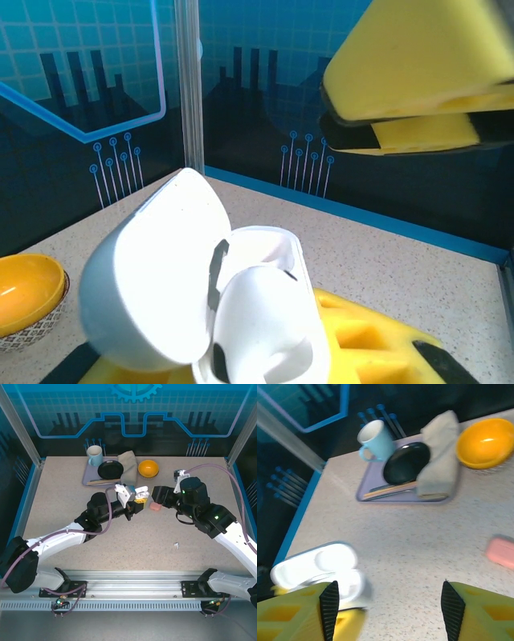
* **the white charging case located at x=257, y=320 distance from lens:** 2.1 in
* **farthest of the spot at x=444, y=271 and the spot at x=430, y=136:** The spot at x=444, y=271
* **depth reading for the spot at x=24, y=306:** 14.7 in
